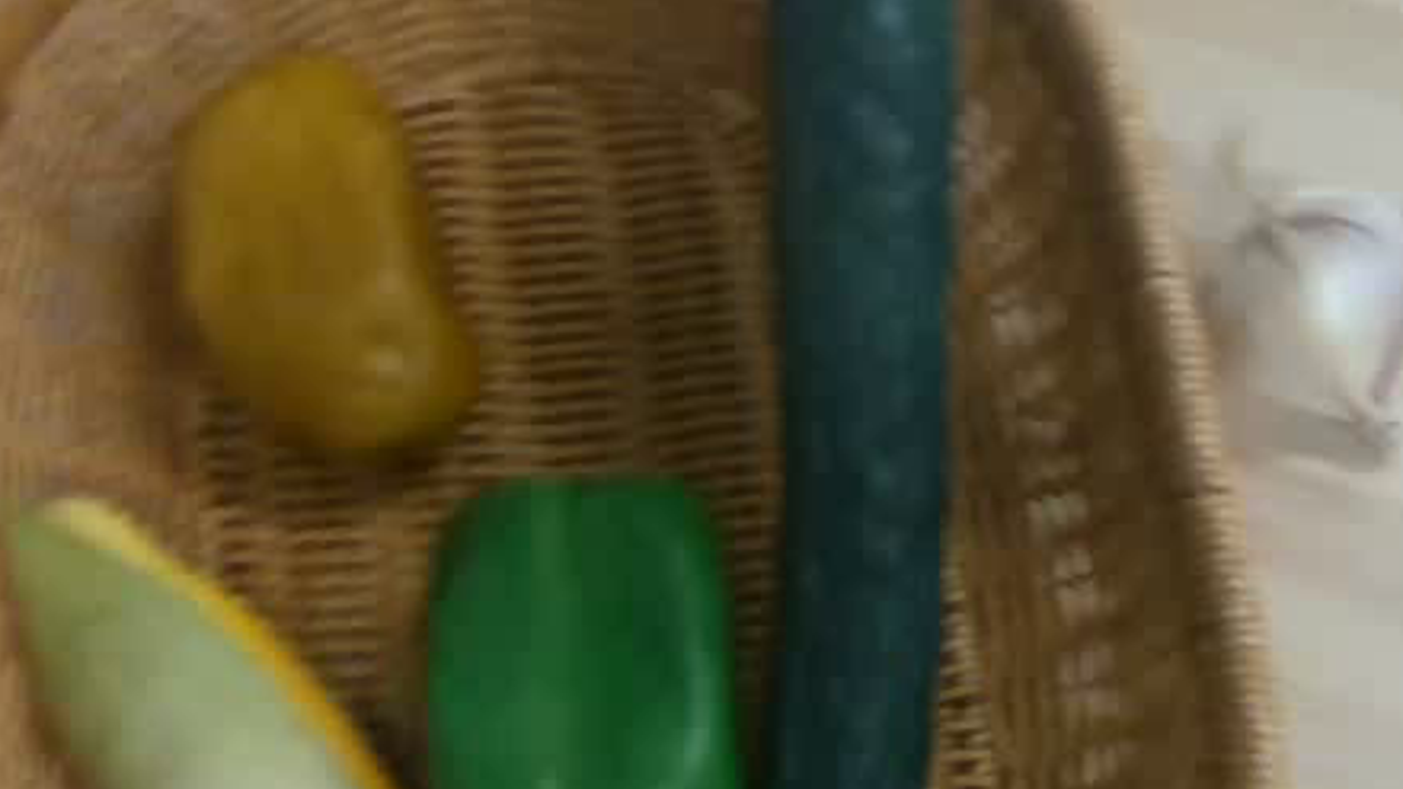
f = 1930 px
Operator: Across the image, toward the yellowish-brown potato located at x=314, y=250, which way does the long dark green cucumber located at x=858, y=496 need to go? Left or right? Format: JSON
Robot: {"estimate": "left"}
Operator: The yellowish-brown potato located at x=314, y=250: which way does the green bell pepper located at x=586, y=688 have to move to get there, right or left? Format: JSON
Robot: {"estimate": "left"}
Operator: From what you can see, is the yellowish-brown potato located at x=314, y=250 narrow enough to fit between fingers opened to 9.2 cm? Format: JSON
Robot: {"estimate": true}
Operator: Moving the yellowish-brown potato located at x=314, y=250 toward the green bell pepper located at x=586, y=688: up or down, as seen in the picture? Format: JSON
Robot: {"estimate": "down"}
Operator: If someone slid the green bell pepper located at x=586, y=688 over to the long dark green cucumber located at x=858, y=496, would it travel up or down in the frame? Format: JSON
Robot: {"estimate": "up"}
